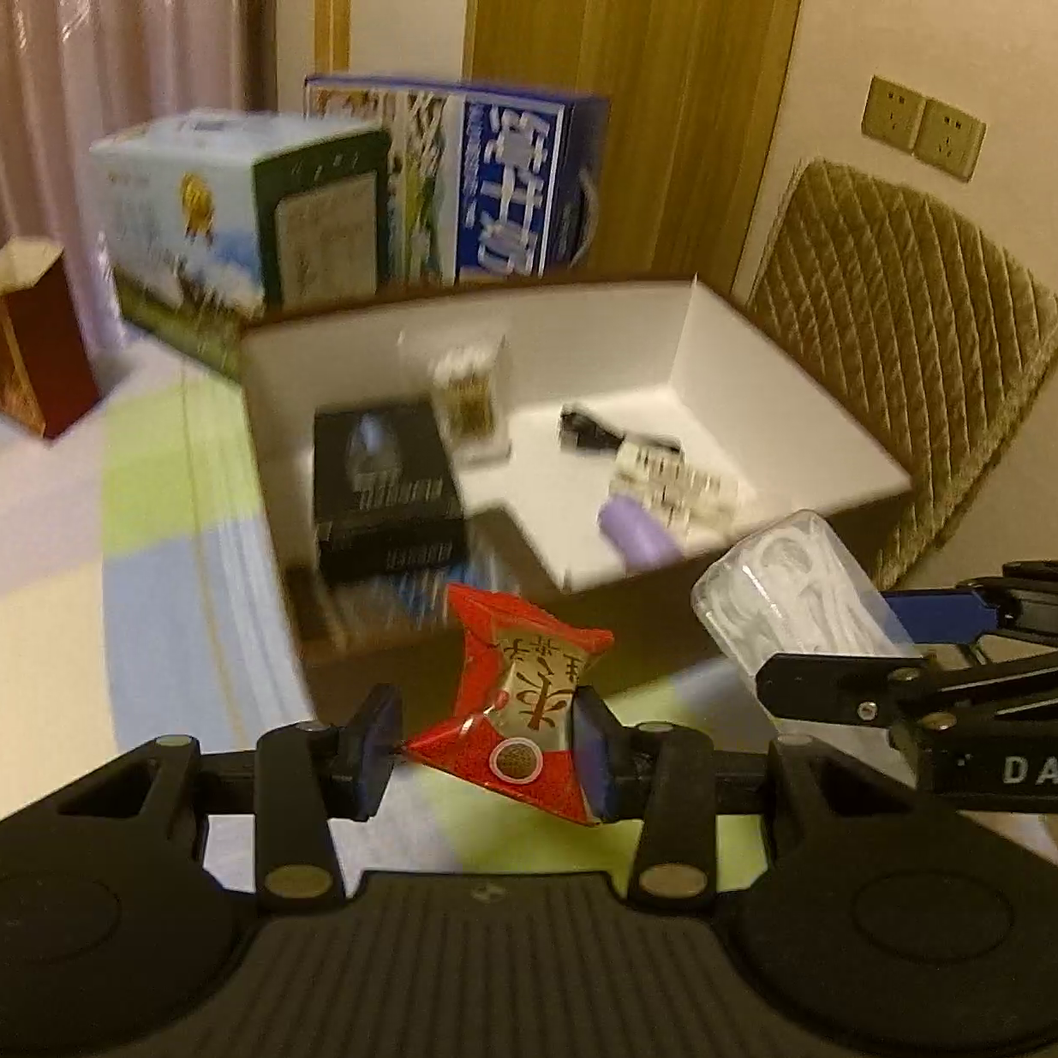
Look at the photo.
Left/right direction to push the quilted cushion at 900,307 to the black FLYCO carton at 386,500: left.
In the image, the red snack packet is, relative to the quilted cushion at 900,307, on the left.
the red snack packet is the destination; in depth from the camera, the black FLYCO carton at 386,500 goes closer
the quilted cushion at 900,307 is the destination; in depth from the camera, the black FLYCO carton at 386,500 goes farther
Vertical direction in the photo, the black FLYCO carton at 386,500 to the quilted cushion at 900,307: up.
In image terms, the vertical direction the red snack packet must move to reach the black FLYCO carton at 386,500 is up.
